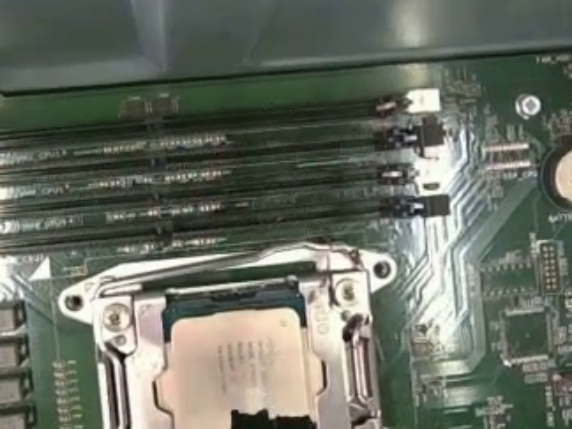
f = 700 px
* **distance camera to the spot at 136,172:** 0.209 meters
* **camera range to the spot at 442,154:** 0.211 meters
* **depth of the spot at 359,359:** 0.218 meters
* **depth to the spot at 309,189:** 0.217 meters
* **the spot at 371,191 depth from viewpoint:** 0.220 meters
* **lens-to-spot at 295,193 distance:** 0.217 meters
